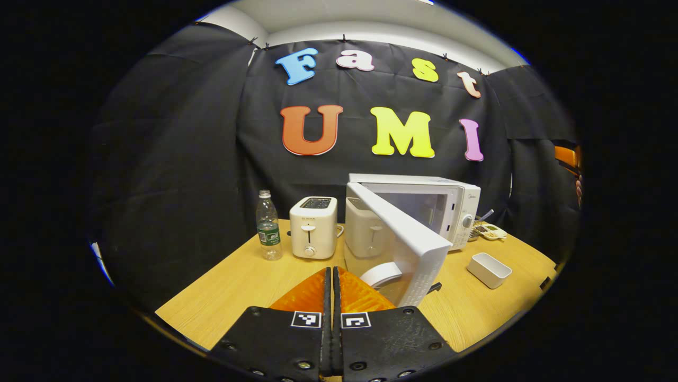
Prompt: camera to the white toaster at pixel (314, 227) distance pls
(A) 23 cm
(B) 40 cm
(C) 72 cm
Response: (B)

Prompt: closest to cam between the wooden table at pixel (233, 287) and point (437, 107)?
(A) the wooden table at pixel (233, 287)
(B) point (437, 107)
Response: (A)

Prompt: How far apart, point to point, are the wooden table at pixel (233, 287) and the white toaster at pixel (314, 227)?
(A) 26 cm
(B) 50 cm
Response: (A)

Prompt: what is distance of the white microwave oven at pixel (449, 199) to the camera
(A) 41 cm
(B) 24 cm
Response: (A)

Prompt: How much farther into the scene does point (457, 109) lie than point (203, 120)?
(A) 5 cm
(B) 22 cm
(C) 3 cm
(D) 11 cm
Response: (B)

